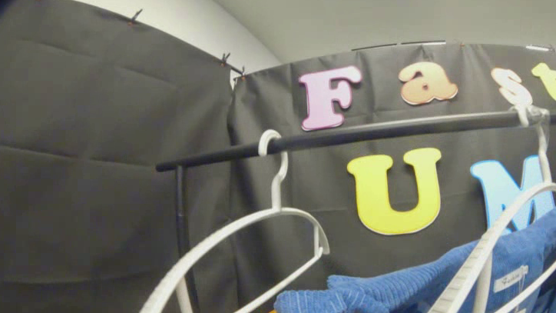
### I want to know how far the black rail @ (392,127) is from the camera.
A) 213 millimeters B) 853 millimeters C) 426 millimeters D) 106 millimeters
A)

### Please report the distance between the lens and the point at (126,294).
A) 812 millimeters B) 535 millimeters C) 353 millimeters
B)

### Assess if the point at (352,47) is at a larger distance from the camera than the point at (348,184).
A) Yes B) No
A)

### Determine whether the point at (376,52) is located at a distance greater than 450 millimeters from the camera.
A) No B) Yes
B)

